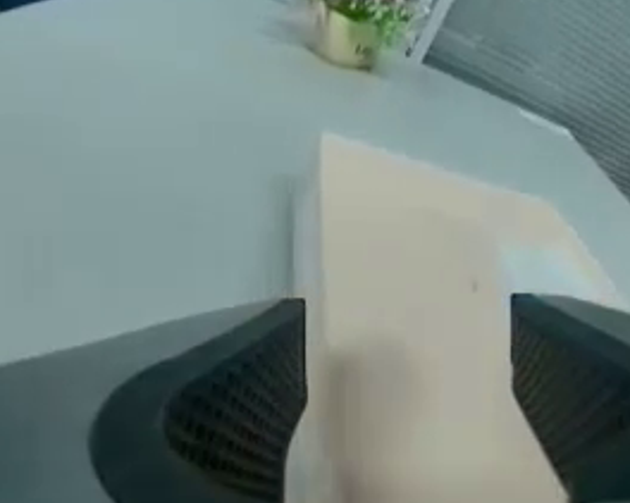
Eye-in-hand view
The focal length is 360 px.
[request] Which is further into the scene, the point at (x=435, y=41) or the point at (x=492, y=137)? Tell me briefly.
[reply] the point at (x=435, y=41)
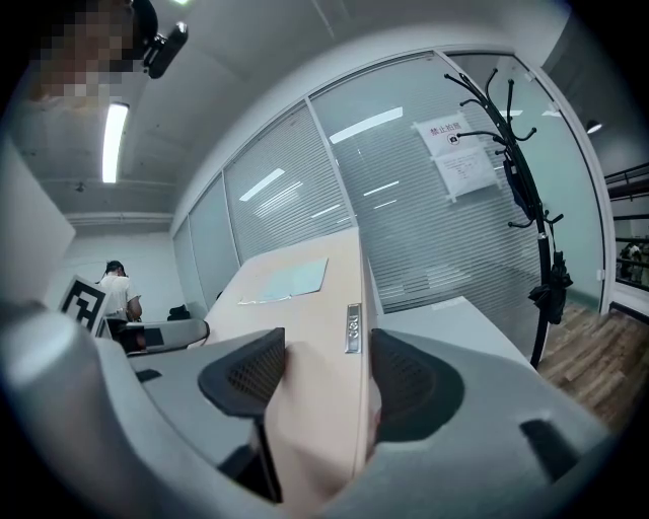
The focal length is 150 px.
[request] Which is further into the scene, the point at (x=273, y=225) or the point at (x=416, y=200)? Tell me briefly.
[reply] the point at (x=273, y=225)
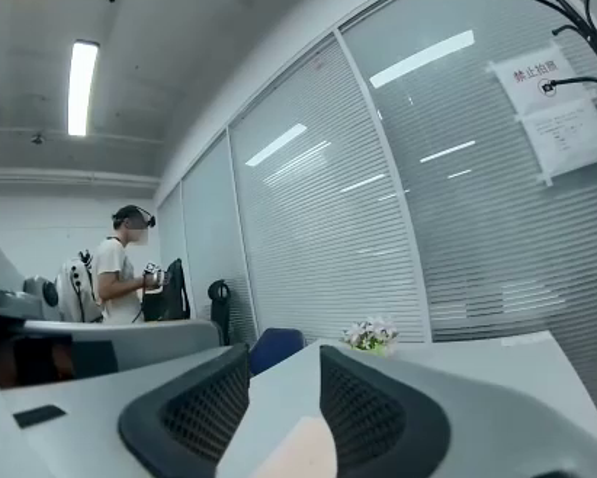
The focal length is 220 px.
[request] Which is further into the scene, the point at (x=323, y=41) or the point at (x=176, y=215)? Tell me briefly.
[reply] the point at (x=176, y=215)
